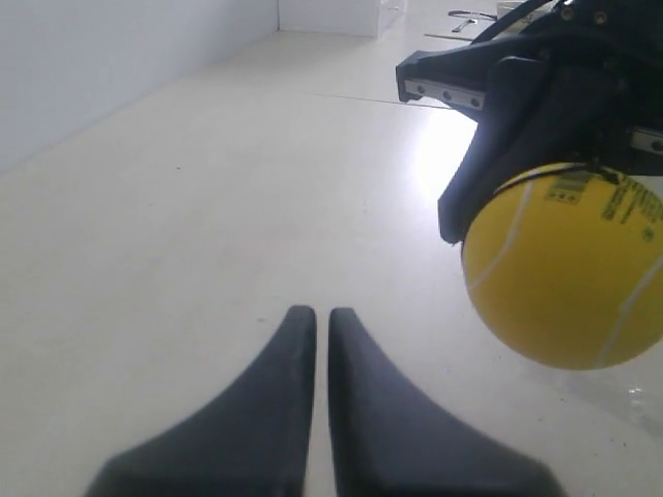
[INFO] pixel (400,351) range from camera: 0.346 m.
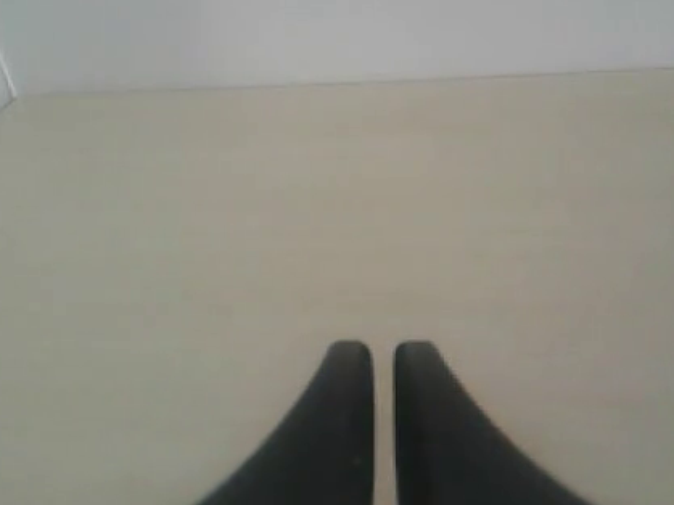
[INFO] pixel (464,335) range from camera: 0.393 m.
